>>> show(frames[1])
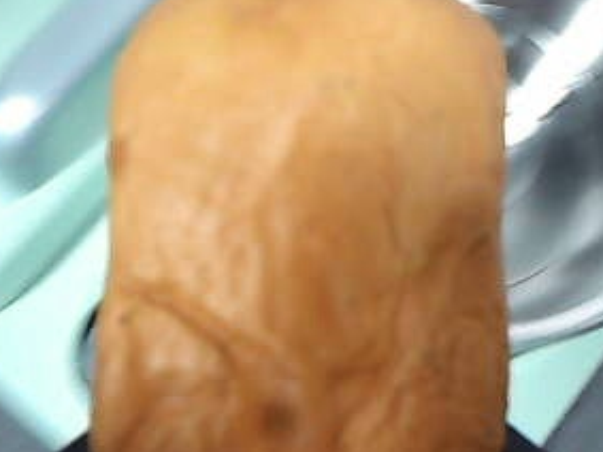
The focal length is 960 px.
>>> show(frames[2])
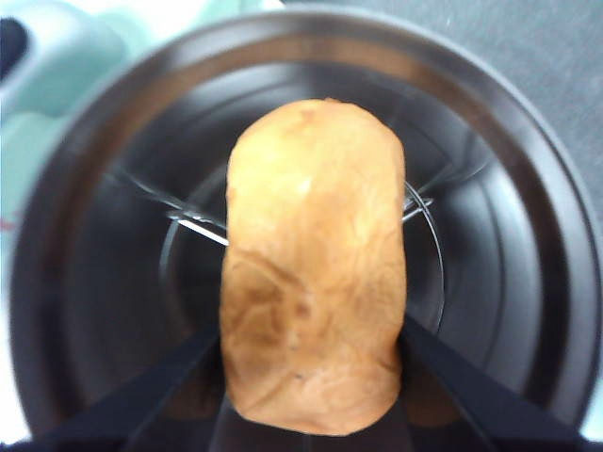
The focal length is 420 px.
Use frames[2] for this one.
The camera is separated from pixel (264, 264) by 9.6 cm.
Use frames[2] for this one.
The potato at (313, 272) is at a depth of 9.4 cm.
